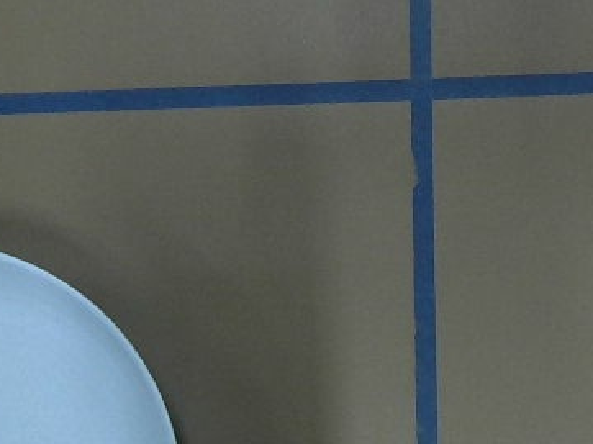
The z-distance from the camera to the surface at (539, 176) is 343 mm.
The camera depth at the surface at (587, 45) is 343 mm.
The estimated depth of the surface at (23, 441) from the camera is 371 mm.
The surface at (375, 156) lies at roughly 356 mm from the camera.
In this image, the depth of the surface at (66, 194) is roughly 378 mm.
